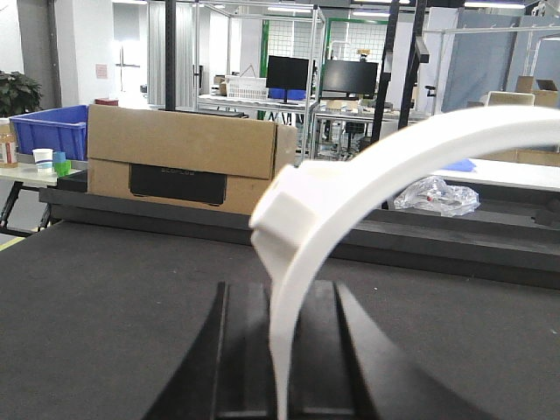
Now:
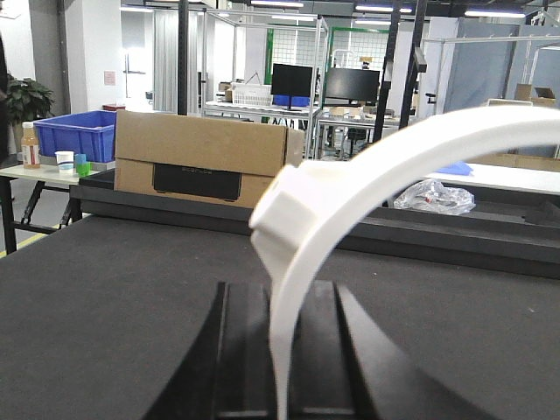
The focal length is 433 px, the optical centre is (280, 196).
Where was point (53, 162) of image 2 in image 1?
[32, 160]
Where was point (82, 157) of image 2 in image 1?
[61, 155]
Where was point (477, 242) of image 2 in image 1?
[487, 251]
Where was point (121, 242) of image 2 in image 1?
[92, 253]
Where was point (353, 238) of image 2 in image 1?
[351, 246]
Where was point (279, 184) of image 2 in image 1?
moved
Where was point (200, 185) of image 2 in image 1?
[182, 188]
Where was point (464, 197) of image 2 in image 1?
[468, 196]
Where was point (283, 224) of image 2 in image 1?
moved
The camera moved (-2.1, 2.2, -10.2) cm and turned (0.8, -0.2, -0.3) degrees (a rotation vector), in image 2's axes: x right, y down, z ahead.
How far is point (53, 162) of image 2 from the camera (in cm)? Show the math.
Match in image 1: (32, 160)
Lens distortion: small
Corrected for the turn = (32, 160) rotated by (-0.8, 0.2, 0.3) degrees = (34, 165)
Disparity in x = 34 - 53 = -19 px
Pixels from centre = 34 - 280 = -246 px
Depth = (focal length × move right - pixels from centre × move ahead) / disparity = (433 × (-2.1) - (-246) × (-10.2)) / (-19) = (-909.3 - 2509.2) / (-19) = -3418.5 / (-19) = 179.9 cm
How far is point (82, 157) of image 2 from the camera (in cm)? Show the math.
Match in image 1: (61, 155)
Lens distortion: small
Corrected for the turn = (61, 155) rotated by (-0.8, 0.2, 0.3) degrees = (63, 160)
Disparity in x = 63 - 82 = -19 px
Pixels from centre = 63 - 280 = -217 px
Depth = (focal length × move right - pixels from centre × move ahead) / disparity = (433 × (-2.1) - (-217) × (-10.2)) / (-19) = (-909.3 - 2213.4) / (-19) = -3122.7 / (-19) = 164.4 cm
